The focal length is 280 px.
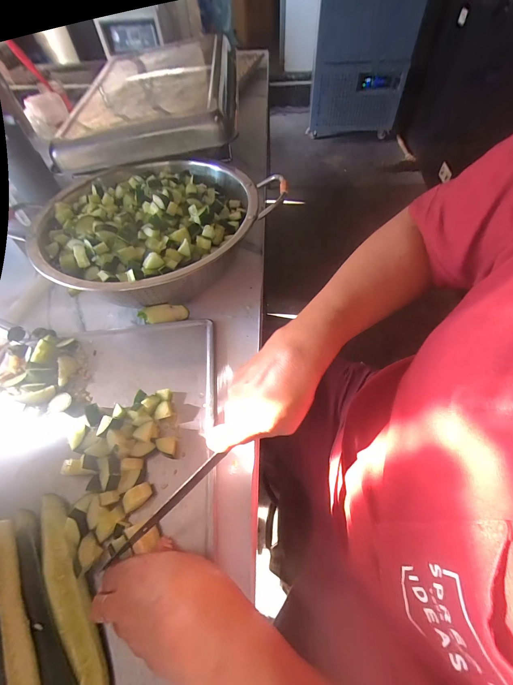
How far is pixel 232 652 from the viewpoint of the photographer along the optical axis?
18.4cm

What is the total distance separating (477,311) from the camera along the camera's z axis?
0.190 meters

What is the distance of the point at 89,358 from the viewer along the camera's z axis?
0.424m

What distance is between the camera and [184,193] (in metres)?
0.471

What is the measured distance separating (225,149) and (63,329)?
0.436 meters

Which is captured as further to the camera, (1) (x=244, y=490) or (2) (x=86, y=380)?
(2) (x=86, y=380)

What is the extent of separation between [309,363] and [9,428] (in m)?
0.407

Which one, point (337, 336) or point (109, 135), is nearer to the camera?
point (337, 336)

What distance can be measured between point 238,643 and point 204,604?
3.2 cm

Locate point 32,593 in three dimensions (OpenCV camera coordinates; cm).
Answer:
(-19.9, 22.2, 25.2)

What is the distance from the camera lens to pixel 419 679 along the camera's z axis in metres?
0.177

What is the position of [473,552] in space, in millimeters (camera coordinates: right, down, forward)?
(117, 113, 154)

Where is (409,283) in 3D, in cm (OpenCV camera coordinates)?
(14.5, -5.5, 26.8)

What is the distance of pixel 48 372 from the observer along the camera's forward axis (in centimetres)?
39.7

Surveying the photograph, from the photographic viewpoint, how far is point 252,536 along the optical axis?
284mm

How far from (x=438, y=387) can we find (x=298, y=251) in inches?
55.05

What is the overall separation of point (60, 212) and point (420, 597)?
0.640 m

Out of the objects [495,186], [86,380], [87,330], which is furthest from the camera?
[87,330]

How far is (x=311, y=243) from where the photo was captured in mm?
1520

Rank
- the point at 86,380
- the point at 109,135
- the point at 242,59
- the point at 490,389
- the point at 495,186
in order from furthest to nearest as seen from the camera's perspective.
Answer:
the point at 242,59 → the point at 109,135 → the point at 86,380 → the point at 495,186 → the point at 490,389

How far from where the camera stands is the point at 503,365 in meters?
0.170

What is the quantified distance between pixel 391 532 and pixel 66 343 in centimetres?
46.6

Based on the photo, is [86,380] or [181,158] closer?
[86,380]
